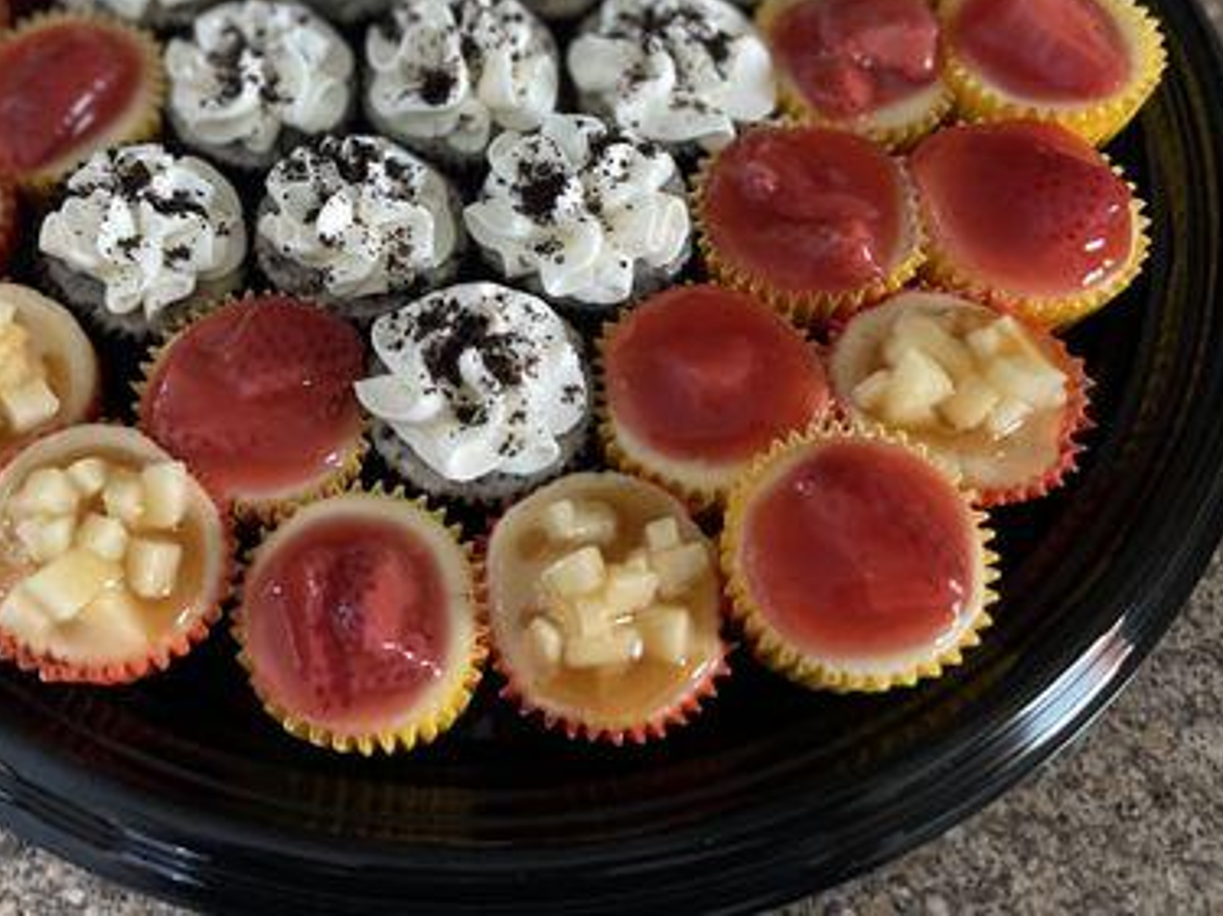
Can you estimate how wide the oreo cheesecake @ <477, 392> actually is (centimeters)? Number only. 5.8
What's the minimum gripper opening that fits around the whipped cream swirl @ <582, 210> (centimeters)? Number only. 5.8
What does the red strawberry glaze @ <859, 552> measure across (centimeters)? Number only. 5.4
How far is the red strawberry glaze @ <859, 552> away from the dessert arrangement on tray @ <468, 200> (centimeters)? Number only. 16.3
